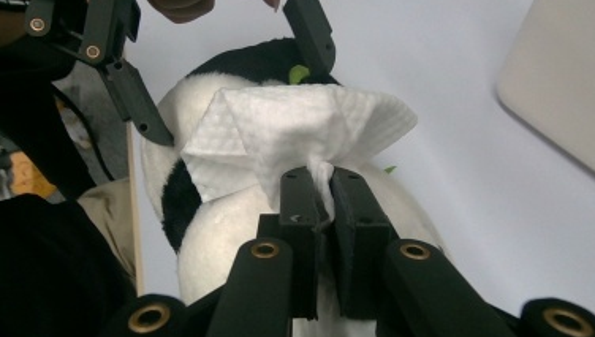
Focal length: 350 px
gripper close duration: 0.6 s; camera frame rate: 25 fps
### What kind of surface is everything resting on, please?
A plain white tabletop

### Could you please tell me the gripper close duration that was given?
The gripper close duration given is 0.6 s.

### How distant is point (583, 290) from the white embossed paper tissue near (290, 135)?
10.0 in.

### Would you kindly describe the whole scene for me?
A black gripper in the foreground pinches a textured white tissue above a black and white plush toy lying on a white table. A second black gripper reaches in from the top of the view, with part of a person's hand near it. Dark clothing and part of the floor can be seen at the left edge.

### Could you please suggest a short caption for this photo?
Gripper holding tissue over plush toy

